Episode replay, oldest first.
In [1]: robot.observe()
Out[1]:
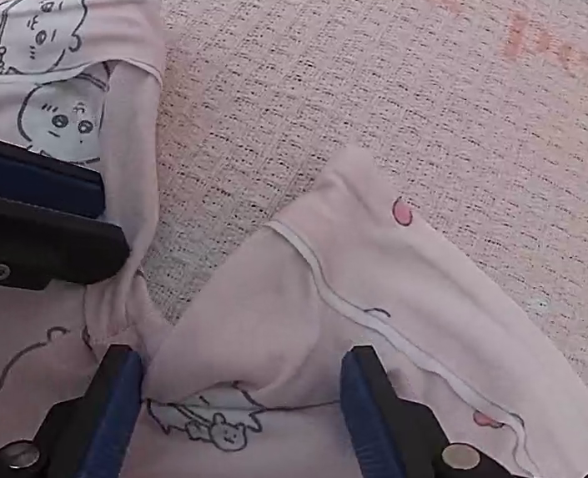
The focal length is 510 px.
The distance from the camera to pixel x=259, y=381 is 4.6 inches.
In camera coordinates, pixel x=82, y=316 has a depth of 4.8 inches.
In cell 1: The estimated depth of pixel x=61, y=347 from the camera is 4.7 inches.
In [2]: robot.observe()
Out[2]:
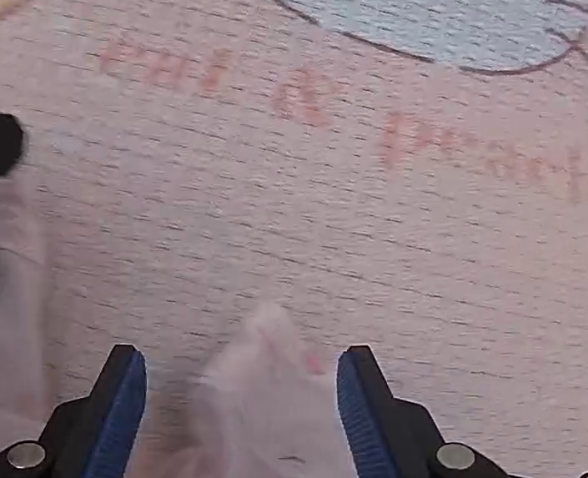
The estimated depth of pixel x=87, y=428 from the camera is 3.2 inches.
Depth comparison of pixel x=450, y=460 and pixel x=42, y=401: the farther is pixel x=42, y=401.
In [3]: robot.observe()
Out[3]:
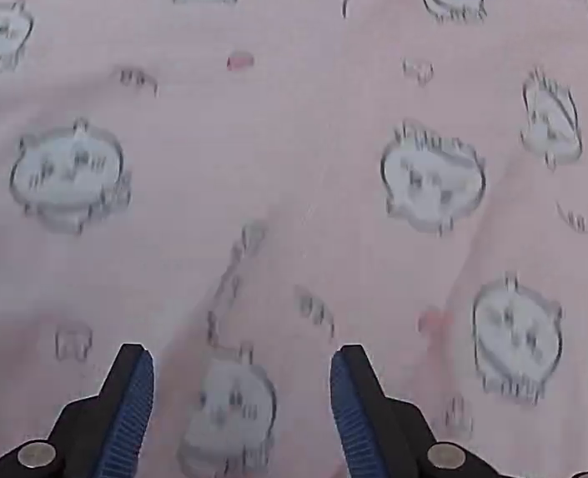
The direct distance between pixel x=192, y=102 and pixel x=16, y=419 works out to 5.4 inches.
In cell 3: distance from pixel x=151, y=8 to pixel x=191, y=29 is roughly 0.9 inches
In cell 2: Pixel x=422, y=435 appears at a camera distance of 3.4 inches.
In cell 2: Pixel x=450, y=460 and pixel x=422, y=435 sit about 0.4 inches from each other.
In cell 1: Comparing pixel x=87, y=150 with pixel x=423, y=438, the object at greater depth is pixel x=87, y=150.
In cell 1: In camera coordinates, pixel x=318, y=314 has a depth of 4.8 inches.
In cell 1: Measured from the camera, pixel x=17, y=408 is 4.5 inches away.
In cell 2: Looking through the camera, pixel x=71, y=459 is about 2.9 inches away.
